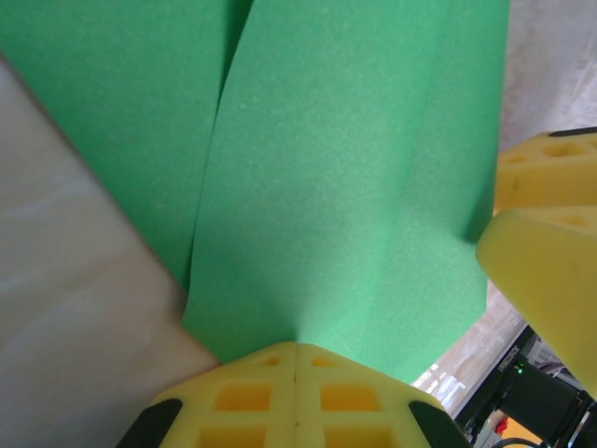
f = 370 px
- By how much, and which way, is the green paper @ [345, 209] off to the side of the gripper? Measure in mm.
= right by 11
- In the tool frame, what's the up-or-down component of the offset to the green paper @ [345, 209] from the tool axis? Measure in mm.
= up by 41
